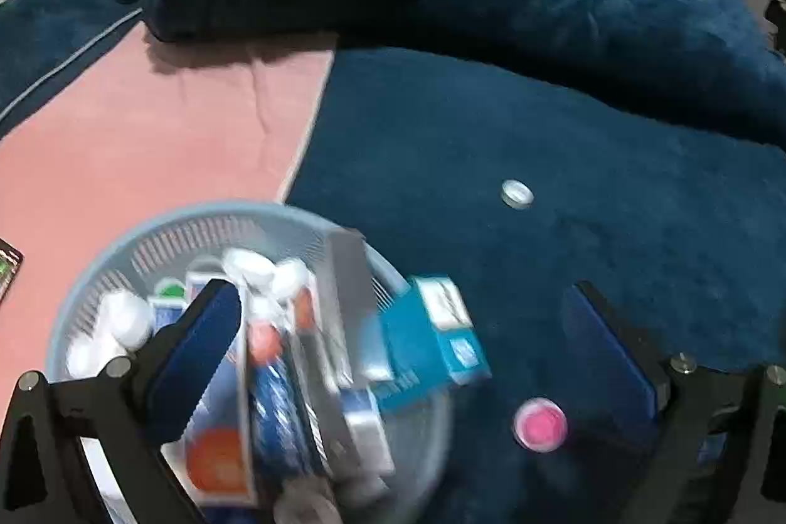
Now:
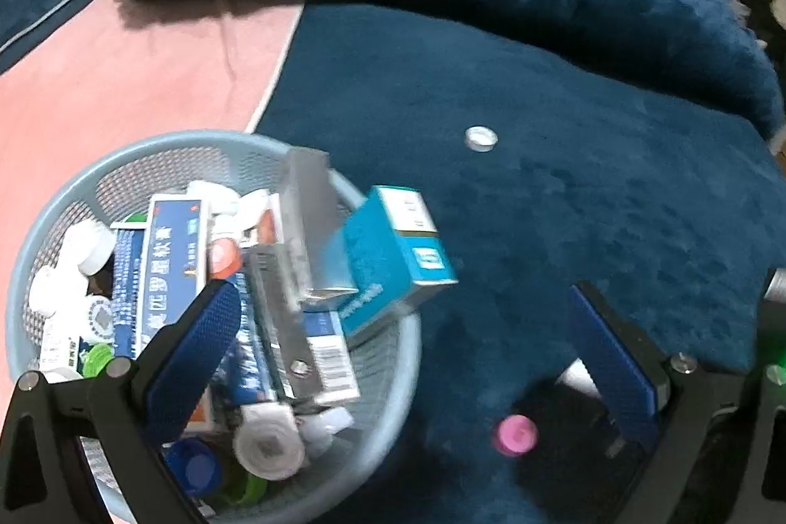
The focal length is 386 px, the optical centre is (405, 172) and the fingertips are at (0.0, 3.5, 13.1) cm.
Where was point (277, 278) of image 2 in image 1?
[316, 363]
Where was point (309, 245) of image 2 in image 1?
[347, 330]
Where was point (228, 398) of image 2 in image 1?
[269, 473]
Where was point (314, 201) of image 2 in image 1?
[350, 282]
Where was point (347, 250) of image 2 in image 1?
[385, 336]
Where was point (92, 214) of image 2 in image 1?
[129, 284]
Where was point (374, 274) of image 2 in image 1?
[411, 365]
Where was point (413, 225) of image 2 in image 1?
[450, 317]
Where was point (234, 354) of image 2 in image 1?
[272, 431]
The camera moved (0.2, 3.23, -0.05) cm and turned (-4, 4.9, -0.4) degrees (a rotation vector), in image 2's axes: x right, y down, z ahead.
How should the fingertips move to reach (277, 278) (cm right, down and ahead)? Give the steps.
In image 1: (316, 363)
Lens distortion: too large to triangulate
Depth by eye ≈ 17.8 cm
Right of the camera ≈ -6.3 cm
Down from the camera ≈ 5.2 cm
Offset = (right, down, depth) − fingertips = (-6.3, 5.2, 17.8) − (0.0, 3.5, 13.1) = (-6.3, 1.7, 4.7) cm
Between the fingers? no
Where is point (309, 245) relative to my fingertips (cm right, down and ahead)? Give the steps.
In image 1: (347, 330)
Lens distortion: too large to triangulate
Depth by eye ≈ 18.5 cm
Right of the camera = (x − centre x) × depth ÷ focal length = (309 − 405) × 18.5 ÷ 386 = -4.6 cm
Down from the camera = (y − centre y) × depth ÷ focal length = (245 − 172) × 18.5 ÷ 386 = 3.5 cm
Offset = (right, down, depth) − fingertips = (-4.6, 3.5, 18.5) − (0.0, 3.5, 13.1) = (-4.6, 0.0, 5.4) cm
Between the fingers? no
